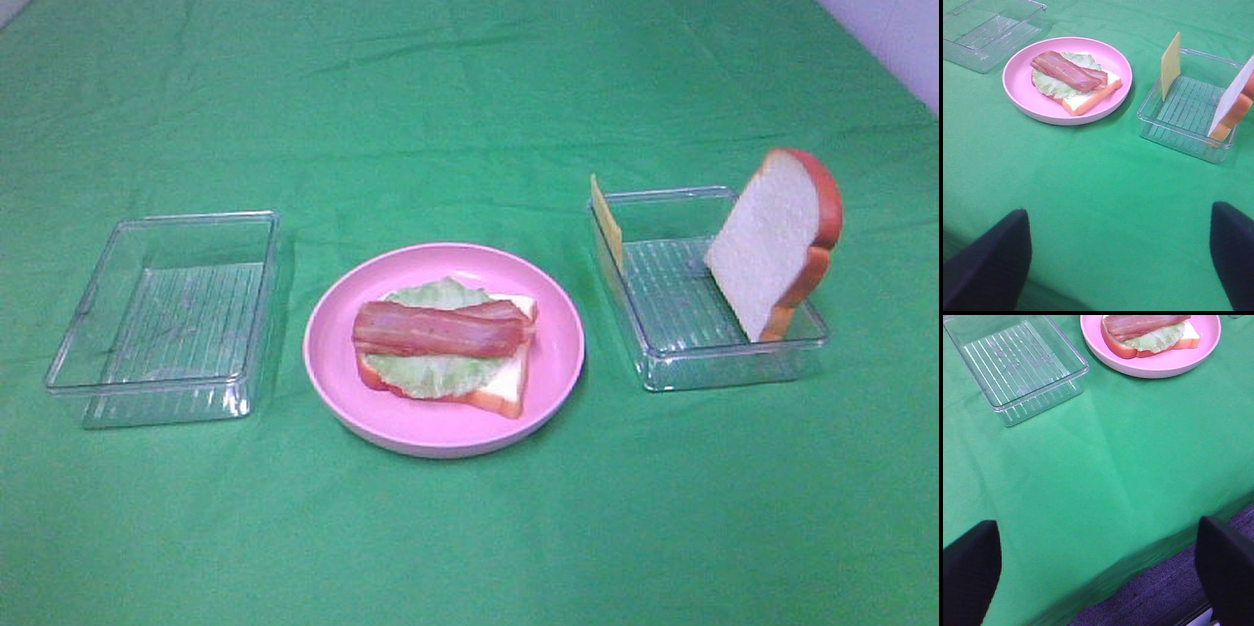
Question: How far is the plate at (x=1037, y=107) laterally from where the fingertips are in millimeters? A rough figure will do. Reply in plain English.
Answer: Approximately 113 mm left.

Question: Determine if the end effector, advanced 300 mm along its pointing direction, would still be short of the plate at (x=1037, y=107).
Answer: yes

